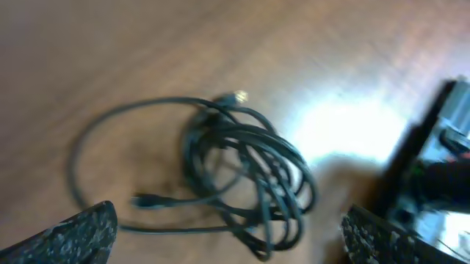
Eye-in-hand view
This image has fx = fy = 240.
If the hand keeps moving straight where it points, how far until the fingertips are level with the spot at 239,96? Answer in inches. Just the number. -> 8.6
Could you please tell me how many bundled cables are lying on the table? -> Just one
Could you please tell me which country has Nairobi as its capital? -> Kenya
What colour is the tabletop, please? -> The tabletop is brown.
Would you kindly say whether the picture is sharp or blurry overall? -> Rather blurry
